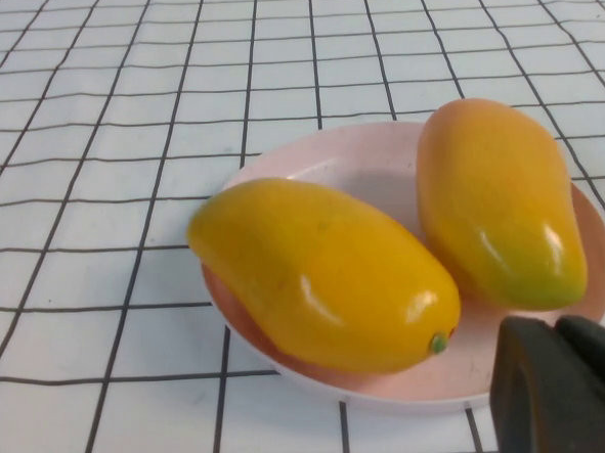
Of the pink plate at (322,162) and the mangoes at (322,270), the one sitting further away is the pink plate.
In this image, the depth of the point at (252,438) is roughly 9.3 inches.
The image puts the point at (145,436) at a depth of 9.4 inches.
Ranking the point at (547,95) and the point at (203,348) by depth, the farther comes out as the point at (547,95).
Between the point at (177,359) and the point at (476,50), the nearer to the camera turns out to be the point at (177,359).
Straight-line distance, the pink plate at (322,162) to the mangoes at (322,270): 6.1 inches.
In this image, the depth of the point at (75,310) is roughly 11.4 inches.
The direct distance between the point at (476,50) and the point at (75,310) works out to 13.2 inches.
